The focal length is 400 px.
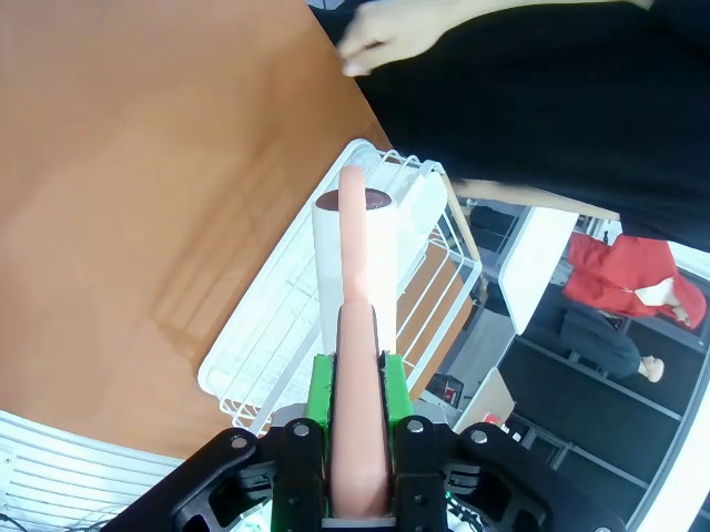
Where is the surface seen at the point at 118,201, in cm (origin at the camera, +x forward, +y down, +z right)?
(35.3, -7.2, -23.8)

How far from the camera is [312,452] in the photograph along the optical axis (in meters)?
0.095

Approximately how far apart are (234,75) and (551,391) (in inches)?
190.05

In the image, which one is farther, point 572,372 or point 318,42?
point 572,372

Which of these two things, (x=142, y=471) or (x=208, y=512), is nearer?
(x=208, y=512)

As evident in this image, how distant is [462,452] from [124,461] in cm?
67.9

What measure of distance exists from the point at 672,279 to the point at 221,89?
7.854 ft

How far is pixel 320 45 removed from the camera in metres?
0.456

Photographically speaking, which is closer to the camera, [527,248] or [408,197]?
[408,197]

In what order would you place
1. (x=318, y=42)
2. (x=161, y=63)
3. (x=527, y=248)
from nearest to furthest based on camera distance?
(x=161, y=63) < (x=318, y=42) < (x=527, y=248)

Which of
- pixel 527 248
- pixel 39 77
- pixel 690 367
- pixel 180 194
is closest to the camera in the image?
pixel 39 77

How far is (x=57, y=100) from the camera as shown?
268mm

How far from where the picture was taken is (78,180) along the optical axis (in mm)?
314

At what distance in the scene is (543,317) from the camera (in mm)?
2898

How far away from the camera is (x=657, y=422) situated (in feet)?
10.728

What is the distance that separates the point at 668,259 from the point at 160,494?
8.068 feet

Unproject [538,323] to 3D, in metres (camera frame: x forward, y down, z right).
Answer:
(2.919, 0.400, 1.448)

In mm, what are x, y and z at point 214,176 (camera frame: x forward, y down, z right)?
(427, -108, -157)

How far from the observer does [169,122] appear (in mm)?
363

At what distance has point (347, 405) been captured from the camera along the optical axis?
0.376 ft

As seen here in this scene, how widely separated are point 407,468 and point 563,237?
1.692 meters

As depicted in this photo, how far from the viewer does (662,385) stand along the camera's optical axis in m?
3.421

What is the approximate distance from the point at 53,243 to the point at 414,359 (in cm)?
82.0
